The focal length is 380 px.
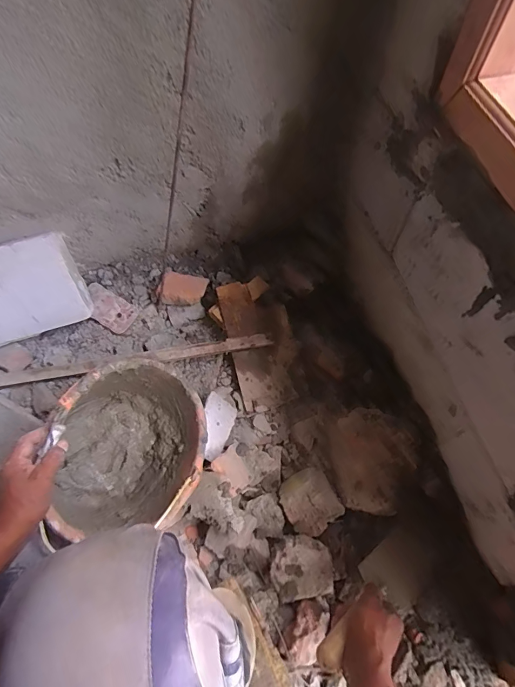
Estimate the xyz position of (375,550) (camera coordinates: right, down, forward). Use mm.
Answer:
(201, 353, 637)

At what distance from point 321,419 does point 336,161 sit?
54.8cm

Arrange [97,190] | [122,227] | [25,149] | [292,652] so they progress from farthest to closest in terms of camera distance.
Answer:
[122,227], [97,190], [25,149], [292,652]

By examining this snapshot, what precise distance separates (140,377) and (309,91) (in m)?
0.600

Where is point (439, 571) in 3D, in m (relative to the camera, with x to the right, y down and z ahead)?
(0.300, 0.377, 0.617)

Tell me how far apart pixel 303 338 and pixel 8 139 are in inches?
26.78

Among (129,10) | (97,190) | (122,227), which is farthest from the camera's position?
(122,227)

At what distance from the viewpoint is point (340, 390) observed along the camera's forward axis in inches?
33.06

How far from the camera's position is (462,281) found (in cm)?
55.3

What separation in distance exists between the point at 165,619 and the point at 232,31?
727 millimetres

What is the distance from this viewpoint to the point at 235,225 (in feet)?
2.969

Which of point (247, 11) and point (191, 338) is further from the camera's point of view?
point (191, 338)

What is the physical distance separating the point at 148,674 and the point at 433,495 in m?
0.591

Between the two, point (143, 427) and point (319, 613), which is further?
point (143, 427)

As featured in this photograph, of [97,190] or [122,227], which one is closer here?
[97,190]

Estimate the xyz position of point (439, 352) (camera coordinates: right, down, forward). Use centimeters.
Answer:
(31.3, 1.6, 64.7)

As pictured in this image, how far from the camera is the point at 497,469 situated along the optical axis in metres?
0.552

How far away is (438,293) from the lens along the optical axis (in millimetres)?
612

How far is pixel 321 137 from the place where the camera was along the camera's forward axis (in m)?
0.765

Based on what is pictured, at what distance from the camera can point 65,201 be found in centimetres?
74.3

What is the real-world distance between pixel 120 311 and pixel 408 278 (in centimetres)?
63.3

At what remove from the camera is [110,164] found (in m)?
0.696

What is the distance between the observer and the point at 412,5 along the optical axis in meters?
0.529
